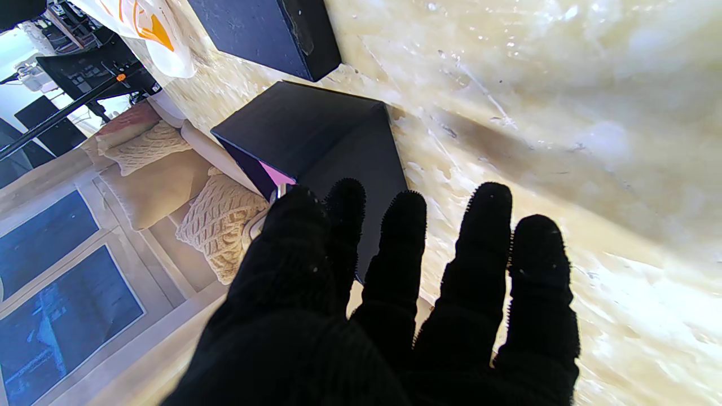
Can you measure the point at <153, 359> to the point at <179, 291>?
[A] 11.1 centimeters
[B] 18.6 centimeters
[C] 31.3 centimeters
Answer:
[A] 11.1 centimeters
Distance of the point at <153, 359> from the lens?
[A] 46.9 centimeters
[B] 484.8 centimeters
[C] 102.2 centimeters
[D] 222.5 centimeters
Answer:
[A] 46.9 centimeters
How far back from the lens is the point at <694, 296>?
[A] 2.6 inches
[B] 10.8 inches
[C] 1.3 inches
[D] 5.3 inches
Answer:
[D] 5.3 inches
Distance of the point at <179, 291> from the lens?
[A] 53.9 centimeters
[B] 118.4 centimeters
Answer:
[A] 53.9 centimeters
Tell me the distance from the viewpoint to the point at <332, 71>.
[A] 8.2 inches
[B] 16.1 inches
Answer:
[A] 8.2 inches
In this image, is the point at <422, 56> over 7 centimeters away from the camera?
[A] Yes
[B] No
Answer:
[A] Yes
